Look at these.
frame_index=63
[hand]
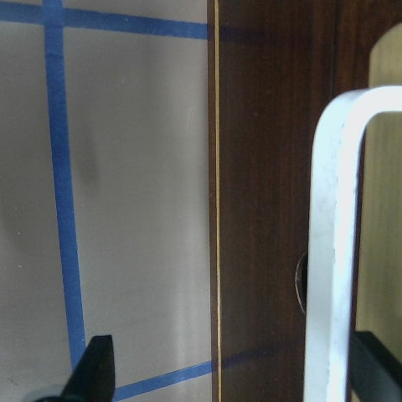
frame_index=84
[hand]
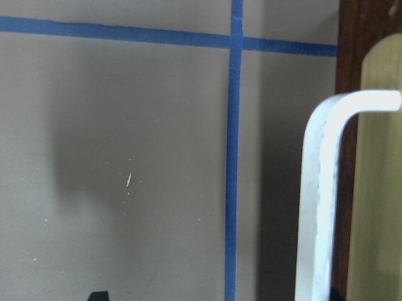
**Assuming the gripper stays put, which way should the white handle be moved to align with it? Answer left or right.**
Left

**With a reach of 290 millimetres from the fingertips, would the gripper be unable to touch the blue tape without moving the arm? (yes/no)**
No

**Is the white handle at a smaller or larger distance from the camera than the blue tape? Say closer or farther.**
Closer

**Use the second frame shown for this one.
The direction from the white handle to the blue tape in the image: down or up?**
Up

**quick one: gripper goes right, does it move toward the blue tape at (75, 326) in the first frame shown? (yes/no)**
No

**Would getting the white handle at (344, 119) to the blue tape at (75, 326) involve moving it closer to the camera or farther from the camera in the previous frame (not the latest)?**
Farther

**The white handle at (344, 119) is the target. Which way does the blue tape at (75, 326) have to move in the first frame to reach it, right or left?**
Right

